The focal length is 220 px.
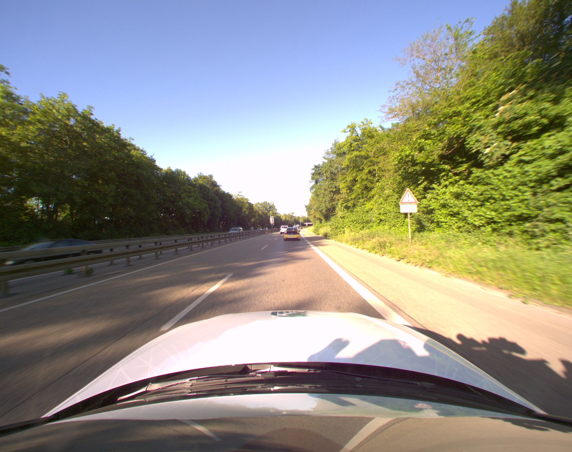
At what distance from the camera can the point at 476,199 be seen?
9696 mm

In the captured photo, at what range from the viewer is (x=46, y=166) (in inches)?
780

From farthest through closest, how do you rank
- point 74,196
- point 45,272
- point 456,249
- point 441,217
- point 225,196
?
point 225,196 → point 74,196 → point 441,217 → point 456,249 → point 45,272

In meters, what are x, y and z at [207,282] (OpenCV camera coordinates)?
(-2.18, 1.54, 6.19)

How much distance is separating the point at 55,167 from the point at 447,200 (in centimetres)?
3065

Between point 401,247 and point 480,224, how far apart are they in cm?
366

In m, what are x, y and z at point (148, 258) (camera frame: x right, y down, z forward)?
(-7.73, 1.81, 12.60)

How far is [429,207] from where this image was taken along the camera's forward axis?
12.5 m

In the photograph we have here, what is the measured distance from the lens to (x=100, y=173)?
2198 cm

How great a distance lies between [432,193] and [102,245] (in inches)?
671

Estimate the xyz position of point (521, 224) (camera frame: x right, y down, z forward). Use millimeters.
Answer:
(8448, -59, 8022)

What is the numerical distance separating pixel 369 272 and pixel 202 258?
301 inches

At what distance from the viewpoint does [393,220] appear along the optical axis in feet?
56.6

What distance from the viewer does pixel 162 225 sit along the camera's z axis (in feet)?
130

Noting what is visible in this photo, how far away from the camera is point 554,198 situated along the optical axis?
6737 mm

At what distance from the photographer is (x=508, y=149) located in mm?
8411

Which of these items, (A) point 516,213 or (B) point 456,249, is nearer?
(B) point 456,249

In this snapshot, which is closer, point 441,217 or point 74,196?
point 441,217

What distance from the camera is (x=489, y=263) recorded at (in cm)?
574

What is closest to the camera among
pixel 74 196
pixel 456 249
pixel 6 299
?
pixel 6 299

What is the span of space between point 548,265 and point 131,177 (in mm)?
41589

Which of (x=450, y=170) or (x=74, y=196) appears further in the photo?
(x=74, y=196)

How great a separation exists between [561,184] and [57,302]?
14.3 m
